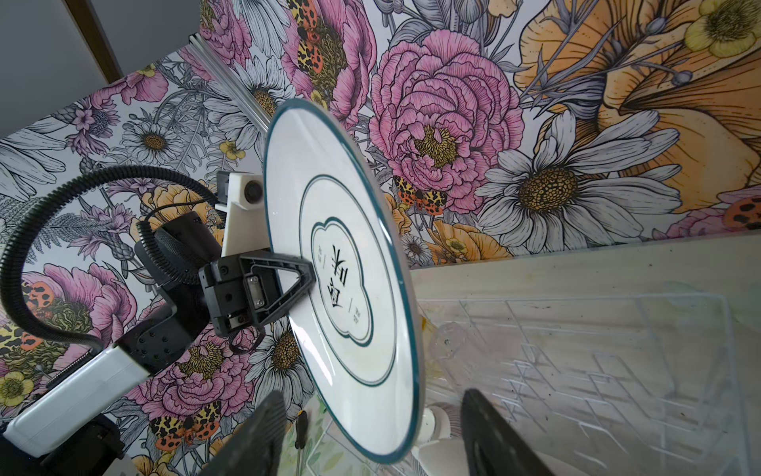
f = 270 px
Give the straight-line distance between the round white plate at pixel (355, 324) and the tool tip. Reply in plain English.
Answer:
Straight-line range from the fingertips to the round white plate at pixel (355, 324): 78 mm.
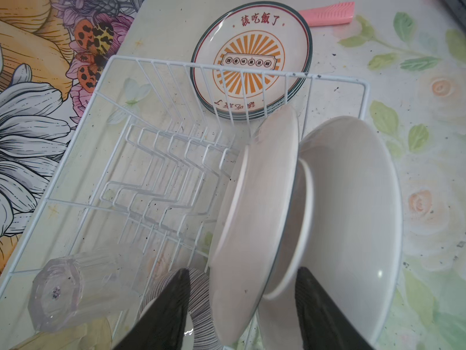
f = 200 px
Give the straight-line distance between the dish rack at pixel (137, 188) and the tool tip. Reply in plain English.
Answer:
Straight-line range from the fingertips to the dish rack at pixel (137, 188): 313 mm.
